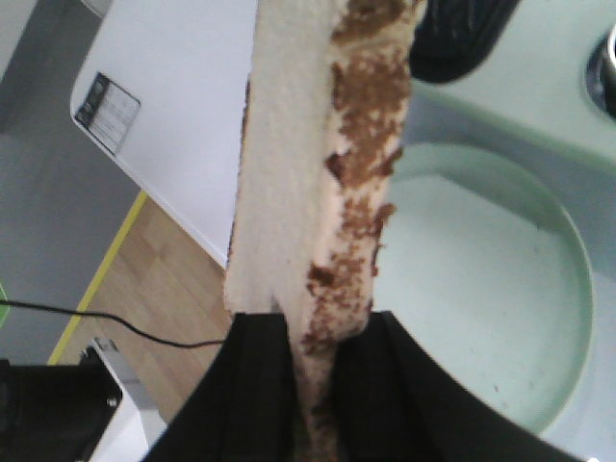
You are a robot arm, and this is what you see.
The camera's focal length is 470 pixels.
What's the depth of the point at x=391, y=168 in this frame? Answer: About 9.3 cm
Tell me which of the point at x=278, y=46 and the point at x=308, y=368 sits nearer to the lens. Answer: The point at x=308, y=368
Which is further off, the point at x=286, y=30 or the point at x=93, y=117? Answer: The point at x=93, y=117
How far does the camera sit from the point at x=319, y=278? Answer: About 9.7 cm
